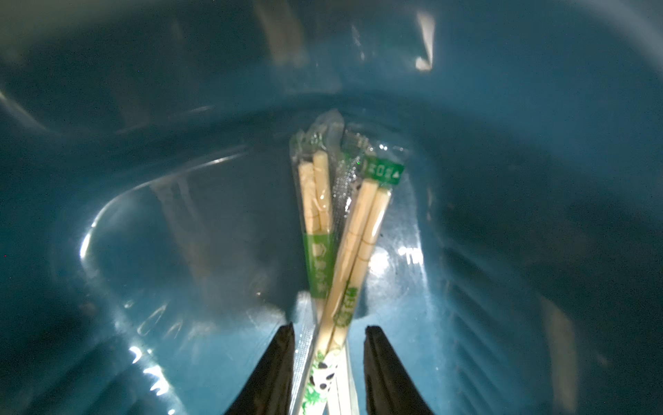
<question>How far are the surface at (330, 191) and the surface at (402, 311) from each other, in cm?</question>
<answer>The surface at (330, 191) and the surface at (402, 311) are 6.3 centimetres apart.</answer>
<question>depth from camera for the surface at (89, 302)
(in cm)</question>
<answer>Measured from the camera, the surface at (89, 302) is 8.7 centimetres away.</answer>
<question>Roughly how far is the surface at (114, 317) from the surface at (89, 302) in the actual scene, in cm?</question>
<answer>The distance separating the surface at (114, 317) and the surface at (89, 302) is roughly 1.1 centimetres.</answer>
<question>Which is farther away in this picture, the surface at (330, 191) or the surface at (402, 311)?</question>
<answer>Of the surface at (330, 191) and the surface at (402, 311), the one farther from the camera is the surface at (402, 311).</answer>
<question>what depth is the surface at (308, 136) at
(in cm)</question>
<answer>Relative to the camera, the surface at (308, 136) sits at a depth of 7.7 centimetres.</answer>
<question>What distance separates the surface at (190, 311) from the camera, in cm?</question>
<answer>The estimated depth of the surface at (190, 311) from the camera is 9.6 centimetres.</answer>
